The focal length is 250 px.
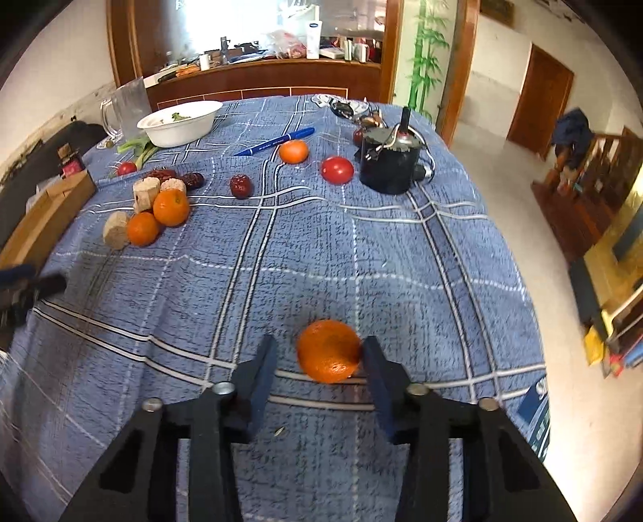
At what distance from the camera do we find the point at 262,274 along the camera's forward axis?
169mm

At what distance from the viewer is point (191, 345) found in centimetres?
13.8

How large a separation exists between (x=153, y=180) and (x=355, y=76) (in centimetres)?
77.9

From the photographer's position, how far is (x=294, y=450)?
10.4cm

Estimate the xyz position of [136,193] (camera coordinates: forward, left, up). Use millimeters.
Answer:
(183, 177, 81)

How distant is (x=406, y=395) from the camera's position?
0.072 metres

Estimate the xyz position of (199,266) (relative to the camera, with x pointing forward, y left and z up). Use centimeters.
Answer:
(17.4, 9.1, 0.8)

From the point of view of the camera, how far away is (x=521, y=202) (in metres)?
1.642

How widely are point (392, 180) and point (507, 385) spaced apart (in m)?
0.195

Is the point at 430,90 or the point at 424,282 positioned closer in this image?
the point at 424,282

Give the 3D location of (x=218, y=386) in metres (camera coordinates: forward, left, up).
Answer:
(0.076, 0.035, -0.038)

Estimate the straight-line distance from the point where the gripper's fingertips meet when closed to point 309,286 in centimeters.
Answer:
4.6

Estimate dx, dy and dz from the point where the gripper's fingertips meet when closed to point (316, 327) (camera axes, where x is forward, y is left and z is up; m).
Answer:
(-0.004, 0.002, 0.011)

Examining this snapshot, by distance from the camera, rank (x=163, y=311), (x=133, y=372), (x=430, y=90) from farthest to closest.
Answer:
(x=430, y=90) > (x=163, y=311) > (x=133, y=372)

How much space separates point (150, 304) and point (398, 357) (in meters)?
0.175

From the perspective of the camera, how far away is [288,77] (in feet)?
2.157

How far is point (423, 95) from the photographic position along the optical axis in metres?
0.705

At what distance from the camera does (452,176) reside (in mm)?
227

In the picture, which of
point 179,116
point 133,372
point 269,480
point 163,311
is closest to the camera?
point 269,480

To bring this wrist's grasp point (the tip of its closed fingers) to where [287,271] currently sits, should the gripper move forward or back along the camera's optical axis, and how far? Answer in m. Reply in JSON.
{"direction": "forward", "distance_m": 0.040}

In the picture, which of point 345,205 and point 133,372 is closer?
point 133,372

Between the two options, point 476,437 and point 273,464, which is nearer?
point 476,437

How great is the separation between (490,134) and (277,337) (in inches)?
181.72

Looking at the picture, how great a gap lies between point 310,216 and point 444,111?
2.861 feet

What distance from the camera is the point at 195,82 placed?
2.284ft

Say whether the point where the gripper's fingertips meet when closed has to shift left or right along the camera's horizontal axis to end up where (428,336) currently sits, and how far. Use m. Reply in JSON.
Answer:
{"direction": "right", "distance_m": 0.066}

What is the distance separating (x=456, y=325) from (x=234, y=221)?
195 millimetres
